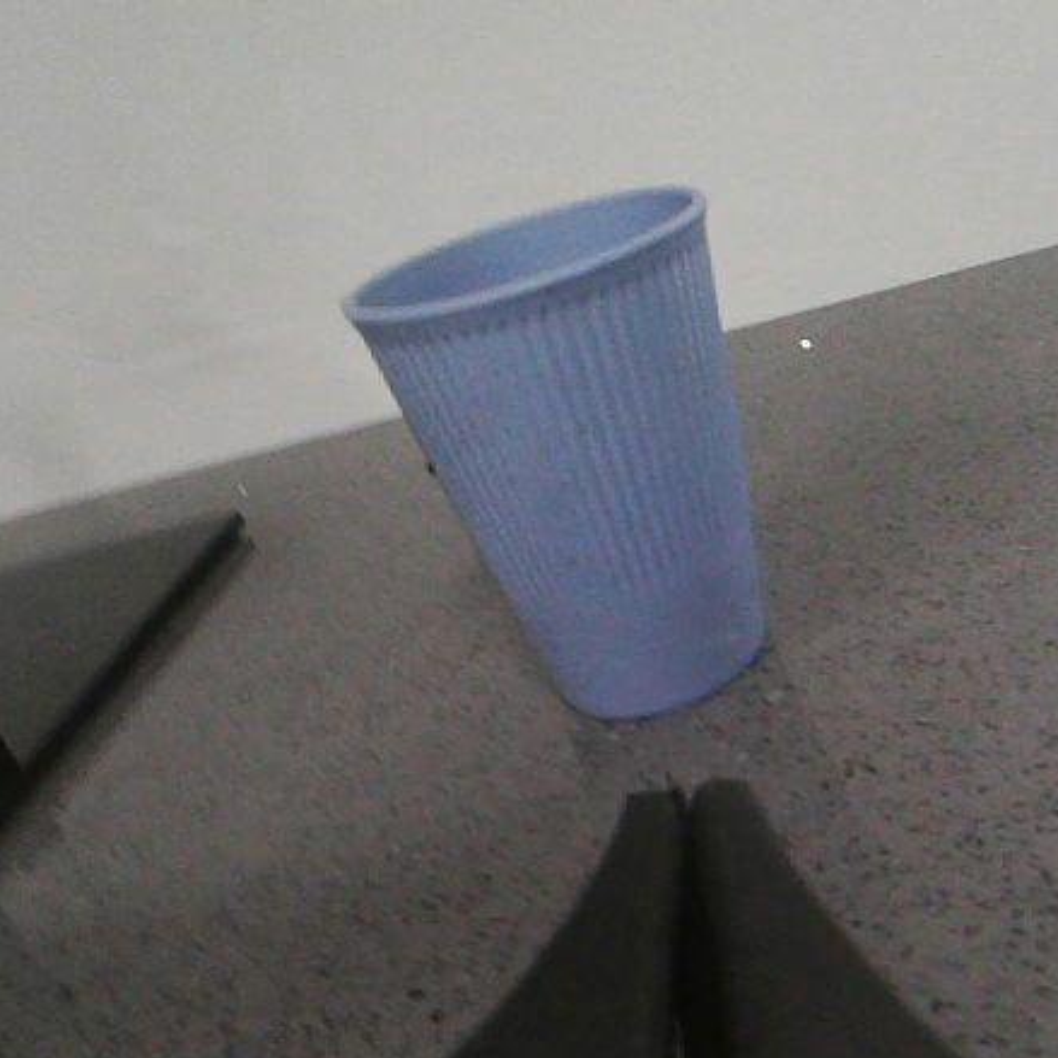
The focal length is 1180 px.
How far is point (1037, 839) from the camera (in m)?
0.214
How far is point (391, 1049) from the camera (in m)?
0.212
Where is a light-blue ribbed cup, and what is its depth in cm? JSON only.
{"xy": [550, 350], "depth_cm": 23.2}
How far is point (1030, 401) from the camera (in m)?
0.392
